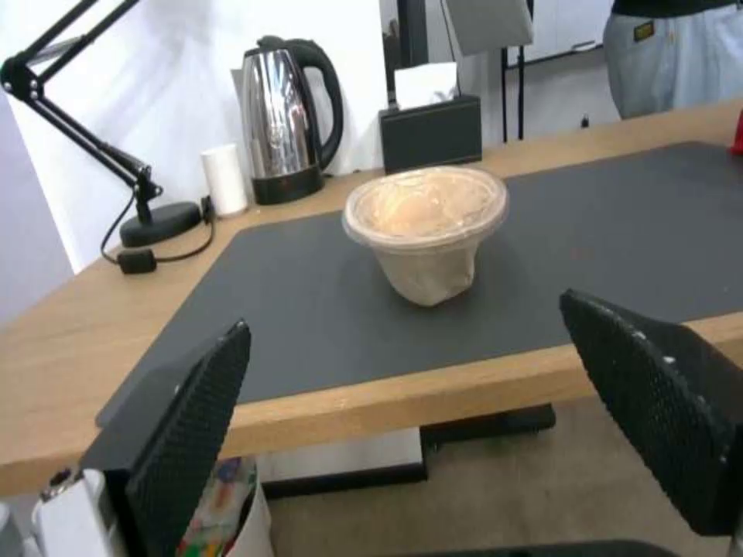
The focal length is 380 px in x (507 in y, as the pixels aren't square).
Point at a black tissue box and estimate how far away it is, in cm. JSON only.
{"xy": [442, 132], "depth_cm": 73.5}
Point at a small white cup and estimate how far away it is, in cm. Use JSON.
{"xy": [220, 161], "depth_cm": 68.6}
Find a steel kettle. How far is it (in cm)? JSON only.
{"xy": [290, 157], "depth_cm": 72.5}
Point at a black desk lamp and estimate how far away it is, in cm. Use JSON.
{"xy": [161, 223], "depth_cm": 67.7}
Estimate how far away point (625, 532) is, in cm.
103.2
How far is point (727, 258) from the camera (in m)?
0.306
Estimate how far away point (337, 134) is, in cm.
78.6
